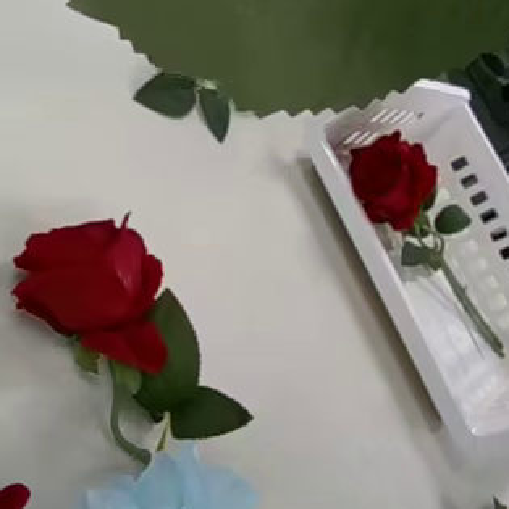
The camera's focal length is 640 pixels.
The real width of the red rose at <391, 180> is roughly 8.1 centimetres.
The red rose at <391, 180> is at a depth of 61.0 centimetres.
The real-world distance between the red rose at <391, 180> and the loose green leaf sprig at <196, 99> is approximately 20.3 centimetres.
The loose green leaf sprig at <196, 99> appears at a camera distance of 58.5 centimetres.
